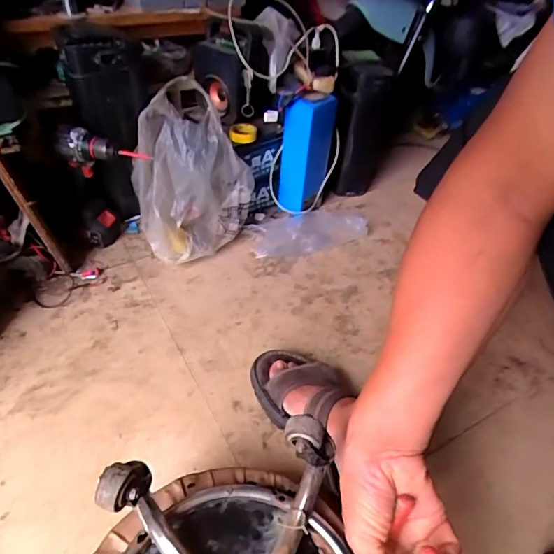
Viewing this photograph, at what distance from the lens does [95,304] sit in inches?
33.04

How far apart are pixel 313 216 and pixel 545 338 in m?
0.541

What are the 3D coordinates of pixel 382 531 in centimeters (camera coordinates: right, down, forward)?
(8.6, 20.9, 36.6)

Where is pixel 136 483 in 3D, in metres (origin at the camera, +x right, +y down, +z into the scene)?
(-0.126, 0.184, 0.398)

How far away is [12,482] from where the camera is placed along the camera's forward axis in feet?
1.971

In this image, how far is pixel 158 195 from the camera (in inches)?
32.57

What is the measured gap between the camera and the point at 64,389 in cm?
70.4

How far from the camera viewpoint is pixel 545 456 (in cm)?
68.6

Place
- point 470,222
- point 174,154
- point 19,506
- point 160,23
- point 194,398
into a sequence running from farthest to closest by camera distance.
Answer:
point 160,23 > point 174,154 > point 194,398 > point 19,506 > point 470,222

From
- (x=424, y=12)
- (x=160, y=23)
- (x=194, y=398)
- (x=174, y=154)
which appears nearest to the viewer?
(x=194, y=398)

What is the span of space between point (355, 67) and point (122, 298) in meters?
0.759

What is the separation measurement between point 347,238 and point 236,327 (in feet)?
1.154

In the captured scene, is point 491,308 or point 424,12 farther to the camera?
point 424,12

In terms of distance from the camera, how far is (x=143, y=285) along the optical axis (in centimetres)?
88.4

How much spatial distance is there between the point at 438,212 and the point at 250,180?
64.1cm

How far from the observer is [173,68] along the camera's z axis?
1016mm

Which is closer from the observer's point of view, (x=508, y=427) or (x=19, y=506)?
(x=19, y=506)

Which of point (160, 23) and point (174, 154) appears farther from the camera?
point (160, 23)

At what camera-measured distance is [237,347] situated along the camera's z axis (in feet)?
2.585

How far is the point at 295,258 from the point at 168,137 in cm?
35.5

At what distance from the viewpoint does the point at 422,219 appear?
36.8 cm

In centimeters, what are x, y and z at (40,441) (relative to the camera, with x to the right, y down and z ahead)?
(-33.9, 23.6, 64.3)

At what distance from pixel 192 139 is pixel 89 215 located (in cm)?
26.7
